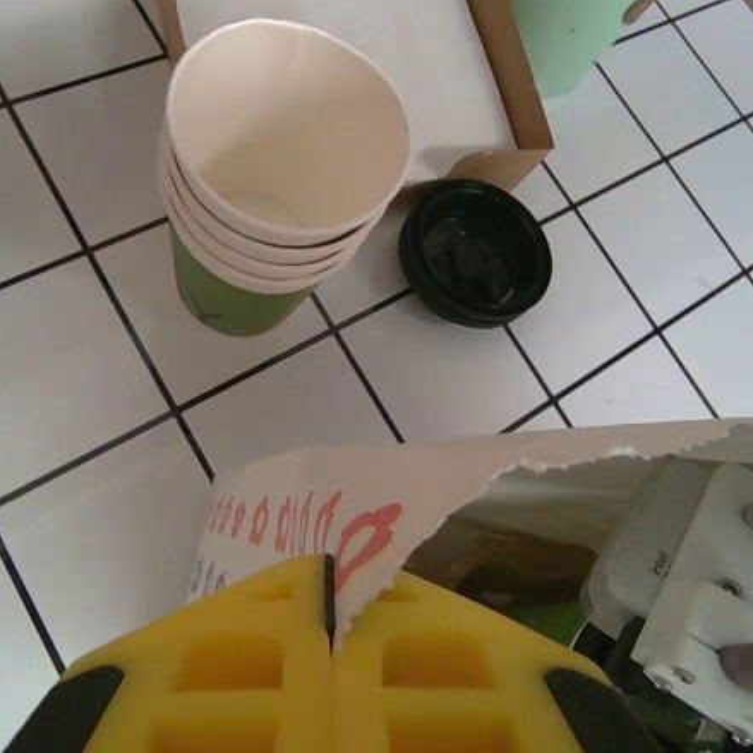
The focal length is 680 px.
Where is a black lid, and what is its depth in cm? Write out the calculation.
Pixel: (474, 247)
Edges: (407, 221), (545, 290)
Size in pixels = sqrt((545 - 407)^2 + (290 - 221)^2) = 154 px
Real size ≈ 9.0 cm
Distance = focal length * real size / size in pixels = 680 * 9.0 / 154 = 39.7 cm
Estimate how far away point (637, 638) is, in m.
0.142
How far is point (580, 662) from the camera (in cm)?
6.6
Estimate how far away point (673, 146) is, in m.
0.505
